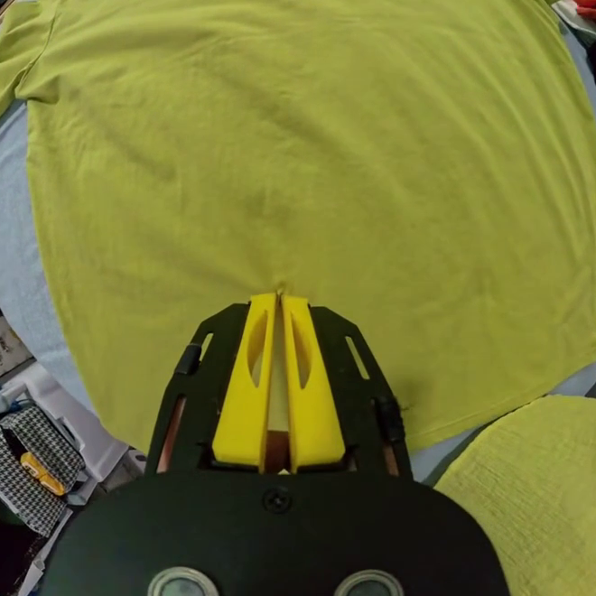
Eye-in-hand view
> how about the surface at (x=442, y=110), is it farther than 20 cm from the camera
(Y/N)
N
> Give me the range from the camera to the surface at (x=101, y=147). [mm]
119 mm
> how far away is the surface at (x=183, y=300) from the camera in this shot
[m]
0.146 m
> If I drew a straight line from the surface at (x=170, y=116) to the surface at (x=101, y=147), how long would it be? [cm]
5.4 cm
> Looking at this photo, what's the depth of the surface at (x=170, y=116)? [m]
0.118 m
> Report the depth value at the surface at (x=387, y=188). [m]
0.134 m
